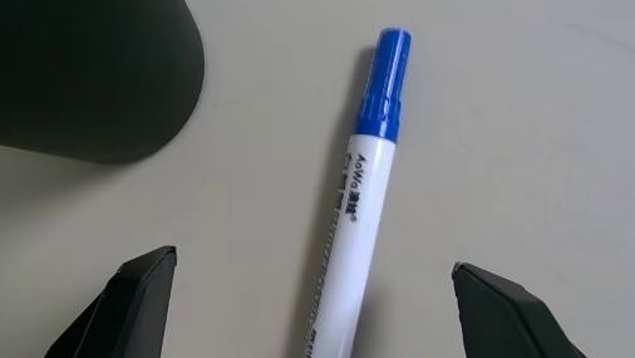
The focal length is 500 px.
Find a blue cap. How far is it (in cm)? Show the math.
Pixel: (383, 88)
Edges: (375, 136), (398, 29)
Apparent size = sqrt((398 - 375)^2 + (136 - 29)^2) = 109 px
Physical size ≈ 3.2 cm
Distance = focal length * physical size / apparent size = 500 * 3.2 / 109 = 14.7 cm
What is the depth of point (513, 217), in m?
0.146
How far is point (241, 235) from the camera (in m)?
0.157
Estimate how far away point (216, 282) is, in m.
0.158
